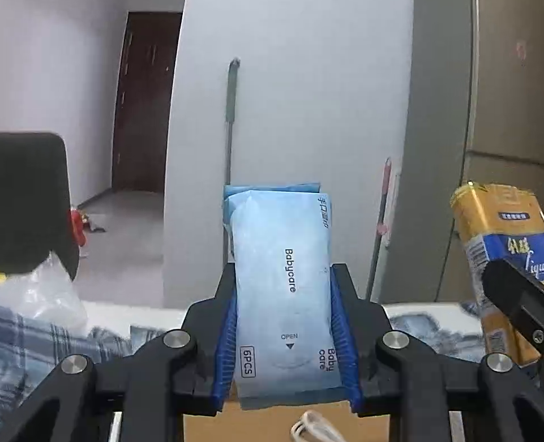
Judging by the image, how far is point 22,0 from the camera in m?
1.446

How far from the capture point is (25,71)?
1.757 meters

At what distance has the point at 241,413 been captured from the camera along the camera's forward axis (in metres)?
0.255

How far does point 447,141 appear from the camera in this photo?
994 millimetres

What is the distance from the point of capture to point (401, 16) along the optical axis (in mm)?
1185

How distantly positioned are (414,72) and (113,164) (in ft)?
11.682

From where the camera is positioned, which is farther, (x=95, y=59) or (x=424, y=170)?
(x=95, y=59)

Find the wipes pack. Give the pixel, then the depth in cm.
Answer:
(282, 300), 10.6 cm

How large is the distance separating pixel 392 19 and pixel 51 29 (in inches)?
92.59

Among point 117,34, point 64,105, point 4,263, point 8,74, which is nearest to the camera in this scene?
point 4,263

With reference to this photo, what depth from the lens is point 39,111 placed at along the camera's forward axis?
6.773 ft

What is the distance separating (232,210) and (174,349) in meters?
0.056

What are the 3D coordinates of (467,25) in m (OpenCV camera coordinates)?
(0.598, -0.582, 0.811)

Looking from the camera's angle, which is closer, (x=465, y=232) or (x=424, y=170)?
(x=465, y=232)

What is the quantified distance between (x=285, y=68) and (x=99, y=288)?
61.65 inches

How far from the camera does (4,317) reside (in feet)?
0.718

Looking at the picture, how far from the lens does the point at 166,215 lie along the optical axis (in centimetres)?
133.8

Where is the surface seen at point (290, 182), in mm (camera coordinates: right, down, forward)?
(72, -149, 1342)
